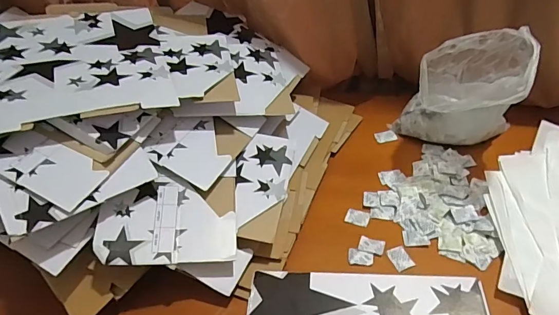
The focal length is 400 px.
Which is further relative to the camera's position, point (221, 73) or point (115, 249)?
point (221, 73)

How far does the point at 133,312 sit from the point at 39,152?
28.0 cm

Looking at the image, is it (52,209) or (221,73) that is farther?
(221,73)

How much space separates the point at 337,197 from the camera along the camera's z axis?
720 mm

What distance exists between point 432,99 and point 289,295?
38.0cm

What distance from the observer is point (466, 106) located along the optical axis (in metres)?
0.58

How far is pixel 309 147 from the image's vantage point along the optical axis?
78.2 centimetres

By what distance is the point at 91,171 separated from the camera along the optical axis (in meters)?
0.57

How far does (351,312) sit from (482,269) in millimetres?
249

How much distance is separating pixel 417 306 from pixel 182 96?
0.45 meters

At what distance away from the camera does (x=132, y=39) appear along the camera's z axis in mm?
738

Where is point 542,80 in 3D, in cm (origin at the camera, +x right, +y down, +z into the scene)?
(49.1, -14.4, 73.8)

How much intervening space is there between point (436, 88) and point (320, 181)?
0.27m

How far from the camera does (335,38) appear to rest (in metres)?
0.85

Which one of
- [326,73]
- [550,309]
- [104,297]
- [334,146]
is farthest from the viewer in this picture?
[326,73]

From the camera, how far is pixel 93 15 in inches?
30.89

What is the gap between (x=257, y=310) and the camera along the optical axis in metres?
0.49

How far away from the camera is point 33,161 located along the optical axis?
57.0 cm

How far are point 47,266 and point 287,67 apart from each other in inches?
21.96

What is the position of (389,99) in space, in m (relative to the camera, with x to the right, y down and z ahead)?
(0.247, -0.130, 0.888)

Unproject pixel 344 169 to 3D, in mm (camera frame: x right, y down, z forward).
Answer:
(126, 22, 765)

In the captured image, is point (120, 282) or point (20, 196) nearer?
point (20, 196)

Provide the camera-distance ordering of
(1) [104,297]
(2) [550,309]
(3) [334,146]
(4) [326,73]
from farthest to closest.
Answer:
(4) [326,73], (3) [334,146], (1) [104,297], (2) [550,309]
